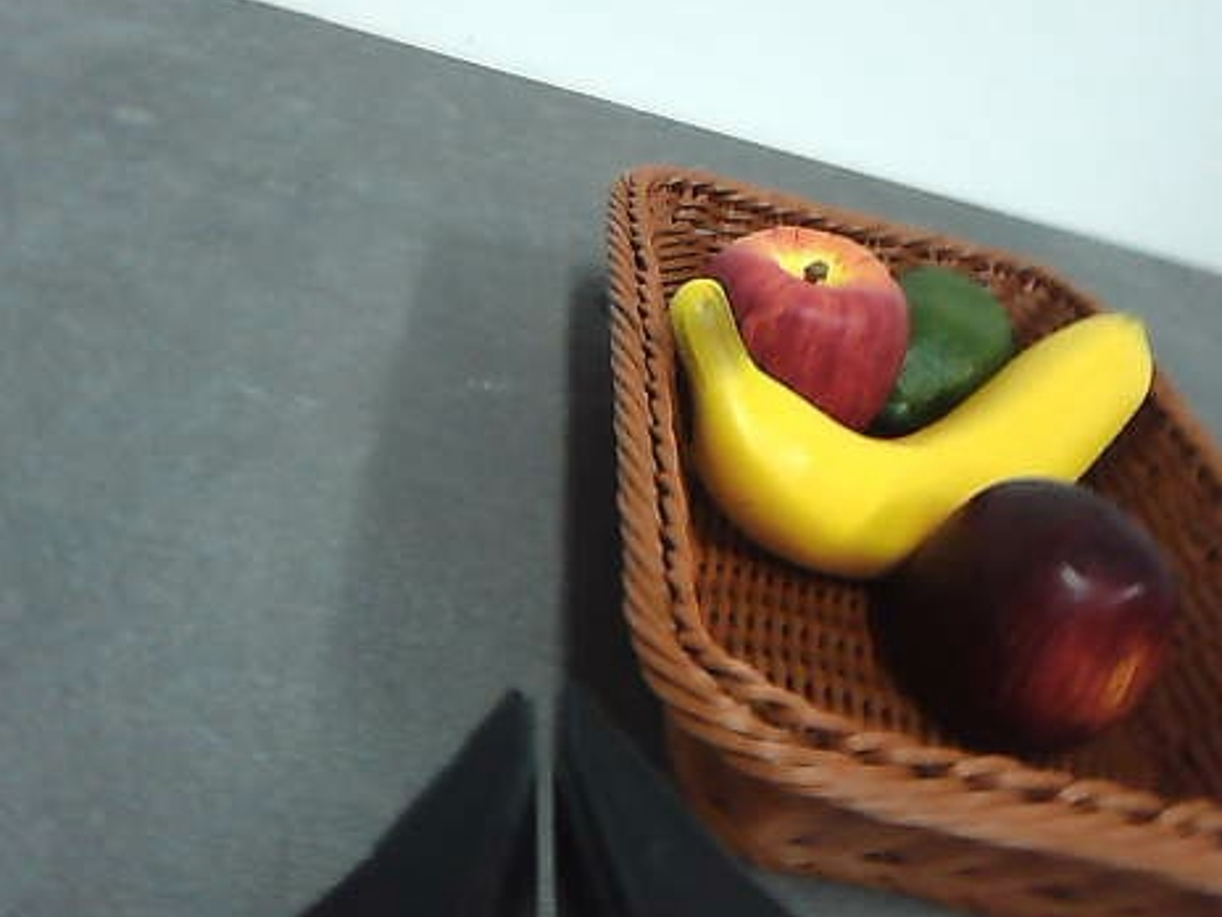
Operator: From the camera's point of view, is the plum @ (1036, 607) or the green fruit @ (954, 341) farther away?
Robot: green fruit
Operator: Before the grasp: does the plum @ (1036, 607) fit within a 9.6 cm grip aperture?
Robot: Yep.
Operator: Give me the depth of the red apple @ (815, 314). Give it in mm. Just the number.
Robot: 345
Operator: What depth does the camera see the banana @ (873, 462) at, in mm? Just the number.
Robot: 324
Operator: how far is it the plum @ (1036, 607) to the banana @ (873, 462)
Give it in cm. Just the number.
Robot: 6.1
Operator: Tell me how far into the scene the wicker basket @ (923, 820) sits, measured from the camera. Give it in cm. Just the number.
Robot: 21.5
